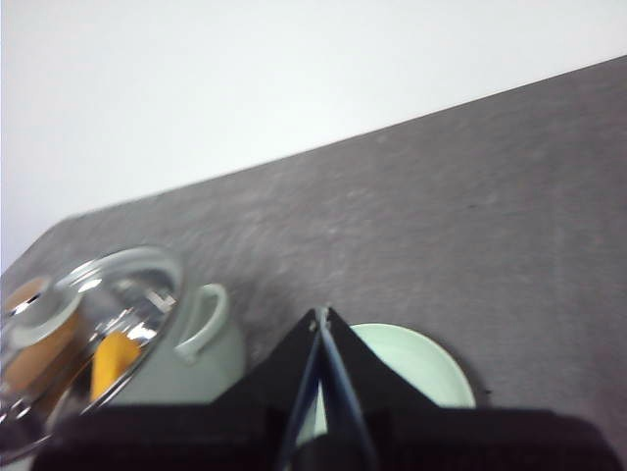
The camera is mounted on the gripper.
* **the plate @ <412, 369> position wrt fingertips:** Right 82 mm, down 181 mm and forward 206 mm.
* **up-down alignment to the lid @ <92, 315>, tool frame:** Down 187 mm.
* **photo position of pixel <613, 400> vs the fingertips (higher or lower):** Lower.
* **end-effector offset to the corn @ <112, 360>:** Left 208 mm, down 206 mm and forward 253 mm.
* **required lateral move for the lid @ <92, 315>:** Left.
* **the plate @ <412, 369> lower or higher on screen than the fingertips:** Lower.
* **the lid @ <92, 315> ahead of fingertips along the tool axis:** 307 mm.
